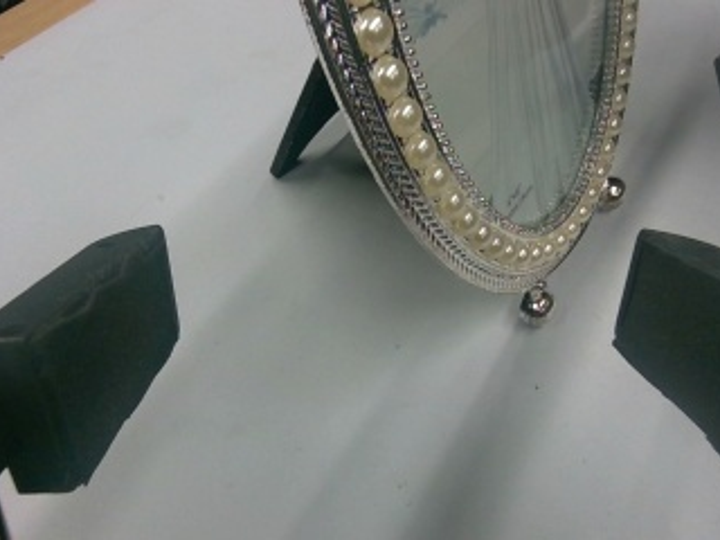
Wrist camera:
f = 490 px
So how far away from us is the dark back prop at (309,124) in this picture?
19.2 centimetres
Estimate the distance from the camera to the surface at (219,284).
17.9 centimetres
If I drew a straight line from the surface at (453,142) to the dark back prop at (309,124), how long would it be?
9.6 centimetres
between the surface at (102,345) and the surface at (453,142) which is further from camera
the surface at (453,142)
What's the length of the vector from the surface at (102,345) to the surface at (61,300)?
0.8 centimetres
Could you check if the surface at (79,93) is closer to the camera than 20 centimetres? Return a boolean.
false
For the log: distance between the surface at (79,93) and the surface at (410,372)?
22.8 centimetres
